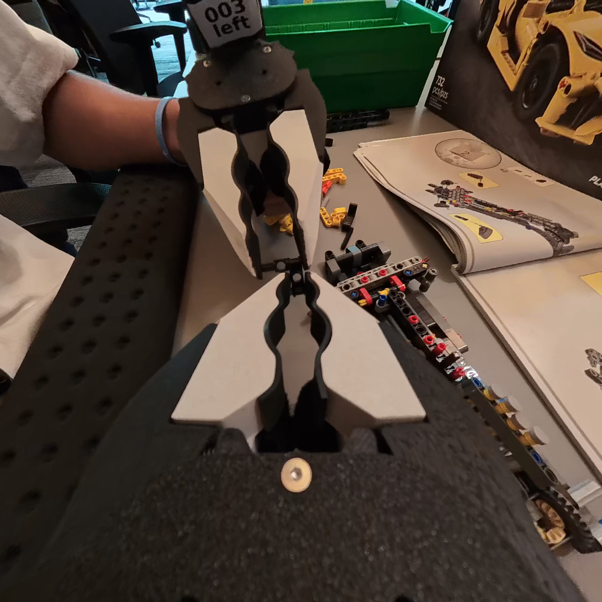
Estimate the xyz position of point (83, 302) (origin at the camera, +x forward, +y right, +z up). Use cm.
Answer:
(20.0, -17.3, -0.1)

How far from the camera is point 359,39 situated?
35.4cm

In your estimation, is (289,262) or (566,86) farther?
(566,86)

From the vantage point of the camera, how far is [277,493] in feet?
0.155

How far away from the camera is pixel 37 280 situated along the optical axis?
23.7 cm

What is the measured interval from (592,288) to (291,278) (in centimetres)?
26.2

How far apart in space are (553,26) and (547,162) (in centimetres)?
13.2

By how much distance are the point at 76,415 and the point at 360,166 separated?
1.254 feet

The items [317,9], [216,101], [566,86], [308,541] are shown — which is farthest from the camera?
[317,9]

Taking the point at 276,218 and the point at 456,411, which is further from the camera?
the point at 276,218

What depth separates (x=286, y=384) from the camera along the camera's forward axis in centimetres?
18.2

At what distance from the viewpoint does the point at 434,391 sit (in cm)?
7.0

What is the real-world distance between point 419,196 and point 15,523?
15.31 inches

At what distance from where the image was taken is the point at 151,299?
0.202 metres

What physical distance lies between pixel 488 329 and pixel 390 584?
0.706 feet

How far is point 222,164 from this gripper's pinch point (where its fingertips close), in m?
0.083

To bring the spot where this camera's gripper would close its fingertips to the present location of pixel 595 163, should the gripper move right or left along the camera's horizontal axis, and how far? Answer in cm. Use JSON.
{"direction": "right", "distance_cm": 31.2}

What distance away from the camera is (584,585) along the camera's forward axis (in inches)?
4.83

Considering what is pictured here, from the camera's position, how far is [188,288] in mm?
232

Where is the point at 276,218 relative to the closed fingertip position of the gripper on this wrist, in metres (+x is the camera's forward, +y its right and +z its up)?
(0.123, -0.026, 0.074)

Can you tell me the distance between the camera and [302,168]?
0.492ft

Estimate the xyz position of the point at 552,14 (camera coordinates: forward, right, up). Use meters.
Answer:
(0.264, 0.264, 0.299)

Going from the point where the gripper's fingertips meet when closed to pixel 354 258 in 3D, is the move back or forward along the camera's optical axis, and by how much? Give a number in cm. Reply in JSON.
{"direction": "forward", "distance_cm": 6.5}

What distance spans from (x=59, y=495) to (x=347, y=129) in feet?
1.645

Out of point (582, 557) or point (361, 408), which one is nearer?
point (361, 408)

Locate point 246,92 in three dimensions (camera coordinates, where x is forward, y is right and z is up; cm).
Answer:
(16.0, -3.4, 13.2)

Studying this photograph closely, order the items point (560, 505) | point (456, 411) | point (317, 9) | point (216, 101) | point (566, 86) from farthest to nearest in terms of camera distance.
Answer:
point (317, 9) > point (566, 86) > point (216, 101) > point (560, 505) > point (456, 411)
